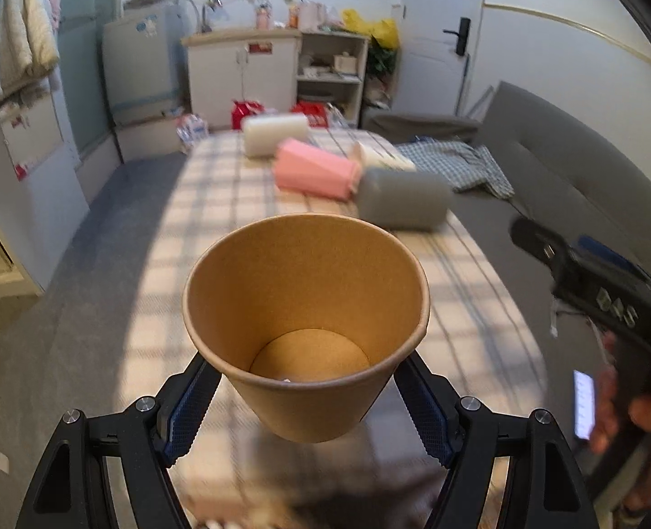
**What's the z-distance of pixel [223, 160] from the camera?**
~41.7 cm

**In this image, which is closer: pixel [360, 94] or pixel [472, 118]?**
pixel [472, 118]

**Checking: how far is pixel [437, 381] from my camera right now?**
~8.5 cm

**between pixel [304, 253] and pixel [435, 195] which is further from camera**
pixel [435, 195]

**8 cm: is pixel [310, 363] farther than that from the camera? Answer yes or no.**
yes

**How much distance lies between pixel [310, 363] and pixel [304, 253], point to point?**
~6.1 cm

